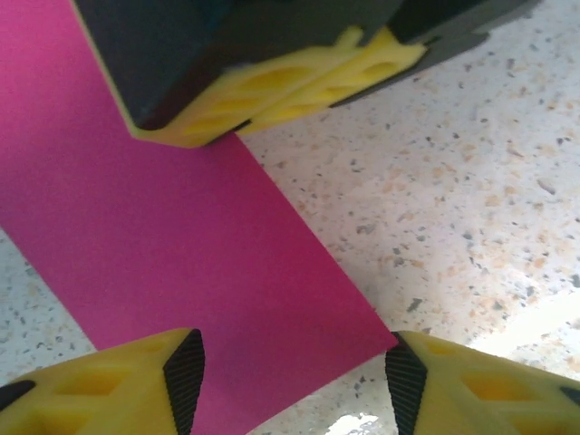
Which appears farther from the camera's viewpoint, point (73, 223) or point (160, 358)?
point (73, 223)

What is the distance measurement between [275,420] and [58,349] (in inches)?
3.28

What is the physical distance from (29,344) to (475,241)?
0.531 feet

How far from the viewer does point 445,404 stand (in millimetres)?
59

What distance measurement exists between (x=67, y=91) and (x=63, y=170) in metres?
0.027

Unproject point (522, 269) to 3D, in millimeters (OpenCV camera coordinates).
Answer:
(72, 16, 109)

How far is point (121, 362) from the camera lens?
70 mm

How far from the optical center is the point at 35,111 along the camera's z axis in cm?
12.5

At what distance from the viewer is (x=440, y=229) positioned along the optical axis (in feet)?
0.368

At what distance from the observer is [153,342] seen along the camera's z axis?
8.0cm

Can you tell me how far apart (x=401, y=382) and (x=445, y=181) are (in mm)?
63

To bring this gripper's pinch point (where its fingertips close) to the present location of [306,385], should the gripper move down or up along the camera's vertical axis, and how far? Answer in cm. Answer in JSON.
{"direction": "down", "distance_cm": 1.8}

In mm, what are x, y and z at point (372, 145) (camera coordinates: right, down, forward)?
(27, -23, 116)

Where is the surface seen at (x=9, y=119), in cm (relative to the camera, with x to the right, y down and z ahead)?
(-10.2, -3.6, 12.7)

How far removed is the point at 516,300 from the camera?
10.9 cm

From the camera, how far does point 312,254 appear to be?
0.109 m

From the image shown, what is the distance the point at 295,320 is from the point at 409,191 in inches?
2.15

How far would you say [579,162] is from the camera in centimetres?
10.7

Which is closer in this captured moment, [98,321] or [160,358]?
[160,358]

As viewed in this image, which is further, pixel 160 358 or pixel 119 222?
pixel 119 222

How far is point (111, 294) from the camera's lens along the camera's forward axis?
0.123 m

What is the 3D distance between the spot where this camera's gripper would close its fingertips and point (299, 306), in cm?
1.8

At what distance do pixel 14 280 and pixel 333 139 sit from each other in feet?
0.423

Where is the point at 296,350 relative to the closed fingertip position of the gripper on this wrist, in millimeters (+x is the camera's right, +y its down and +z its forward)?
(1, 7, 17)

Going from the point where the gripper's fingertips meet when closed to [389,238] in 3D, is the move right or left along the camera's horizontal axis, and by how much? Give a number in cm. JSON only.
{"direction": "right", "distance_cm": 3.1}
